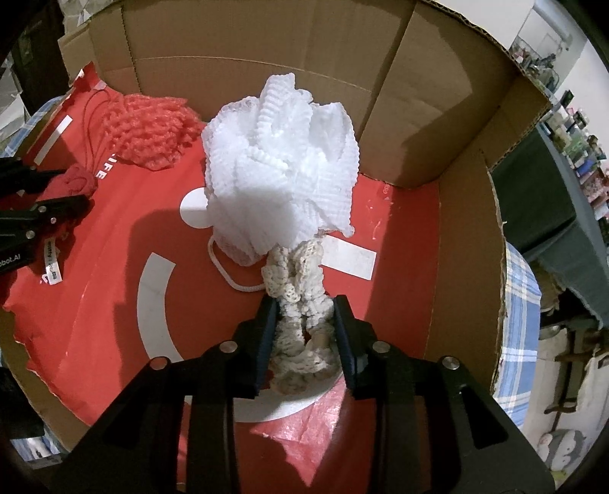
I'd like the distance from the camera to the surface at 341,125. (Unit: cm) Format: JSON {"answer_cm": 10.1}
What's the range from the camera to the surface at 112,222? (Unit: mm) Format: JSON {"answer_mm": 131}
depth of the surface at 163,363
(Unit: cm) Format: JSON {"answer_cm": 6.2}
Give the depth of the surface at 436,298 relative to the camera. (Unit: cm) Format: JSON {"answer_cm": 11.2}
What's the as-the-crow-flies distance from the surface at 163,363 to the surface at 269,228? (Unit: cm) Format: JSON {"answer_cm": 7.5}
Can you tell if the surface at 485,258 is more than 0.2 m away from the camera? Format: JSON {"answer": false}
